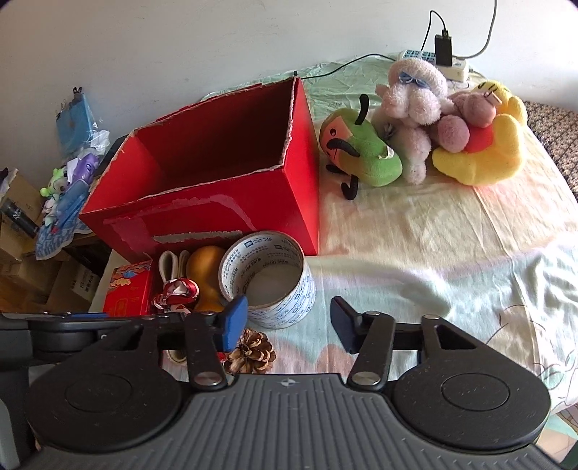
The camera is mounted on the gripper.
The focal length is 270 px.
### Distance from camera: which is greater, the spot at pixel (x=476, y=124) or the spot at pixel (x=332, y=202)?
A) the spot at pixel (x=332, y=202) B) the spot at pixel (x=476, y=124)
A) the spot at pixel (x=332, y=202)

### Camera-to-spot at pixel (x=162, y=433) range?
A) 36 mm B) 62 mm
A) 36 mm

### What depth would a depth sensor at the camera report for the spot at pixel (x=253, y=253)?
A) 73 mm B) 143 mm C) 281 mm
C) 281 mm

### The spot at pixel (x=495, y=116) is how far from the camera?
A) 316 mm B) 203 mm
B) 203 mm

### From this vantage point, how far off is the spot at pixel (x=448, y=197)?
A) 288 mm B) 471 mm
A) 288 mm

### What distance separates the spot at pixel (x=476, y=189) from the camera?
A) 492 mm B) 280 mm
B) 280 mm

### How long would a straight line from the spot at pixel (x=253, y=253) to the spot at pixel (x=332, y=202) be?
A) 445 mm B) 122 mm C) 64 mm D) 233 mm
B) 122 mm

